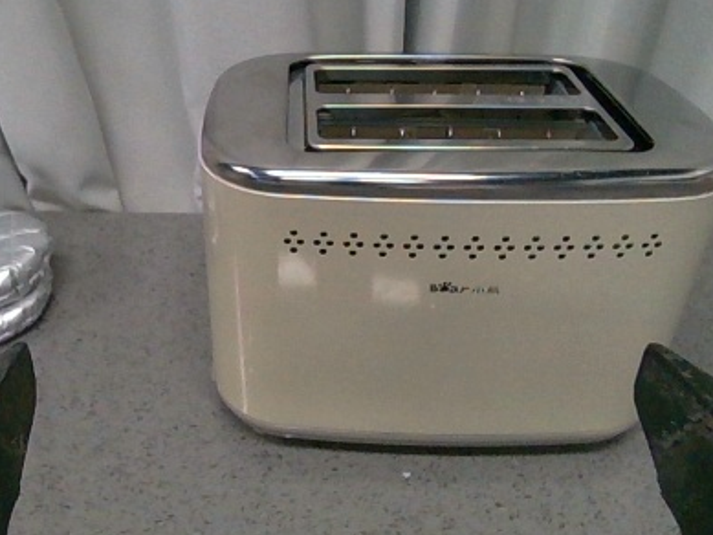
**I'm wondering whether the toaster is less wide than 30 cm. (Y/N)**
Y

